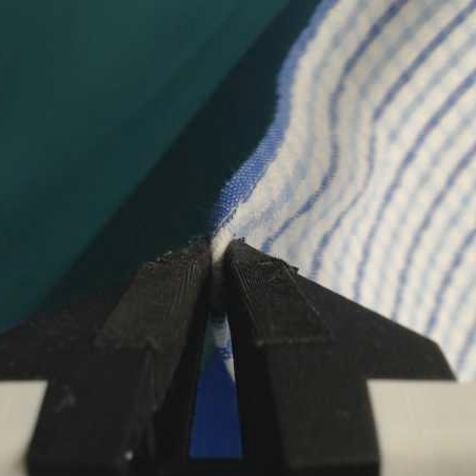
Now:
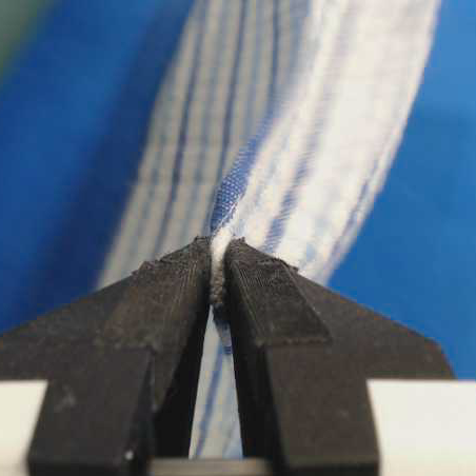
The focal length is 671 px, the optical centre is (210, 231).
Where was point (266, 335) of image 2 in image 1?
on the gripper
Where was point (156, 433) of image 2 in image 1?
on the gripper
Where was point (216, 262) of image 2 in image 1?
moved
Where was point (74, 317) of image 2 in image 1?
on the gripper
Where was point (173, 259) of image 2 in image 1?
on the gripper
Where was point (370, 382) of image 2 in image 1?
on the gripper
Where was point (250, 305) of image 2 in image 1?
on the gripper
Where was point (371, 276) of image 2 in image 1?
out of view
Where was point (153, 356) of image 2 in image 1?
on the gripper
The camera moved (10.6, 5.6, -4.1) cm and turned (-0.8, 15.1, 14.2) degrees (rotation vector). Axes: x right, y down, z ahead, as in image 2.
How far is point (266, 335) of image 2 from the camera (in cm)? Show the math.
In image 1: it moves with the camera, so can't triangulate
Estimated depth ~ 9.8 cm
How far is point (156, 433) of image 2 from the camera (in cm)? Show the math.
In image 1: it moves with the camera, so can't triangulate
Estimated depth ~ 9.2 cm
